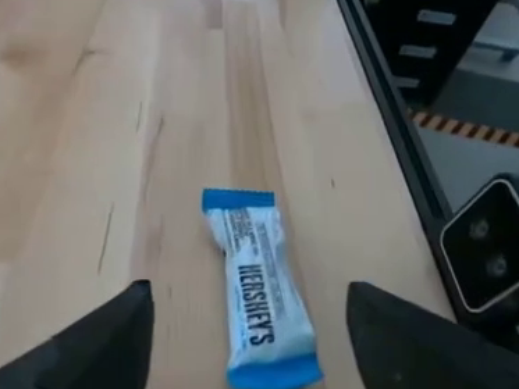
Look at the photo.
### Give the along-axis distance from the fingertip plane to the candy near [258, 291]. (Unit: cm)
4.9 cm

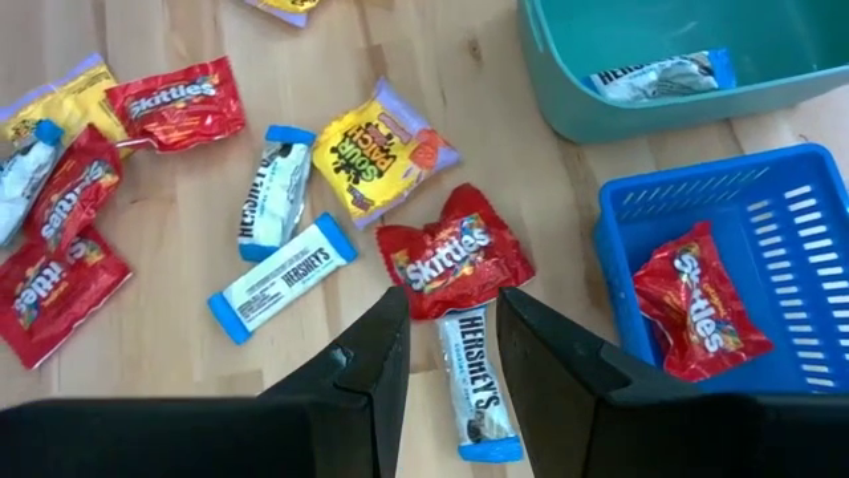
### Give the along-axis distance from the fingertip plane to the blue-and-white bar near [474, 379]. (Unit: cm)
9.8 cm

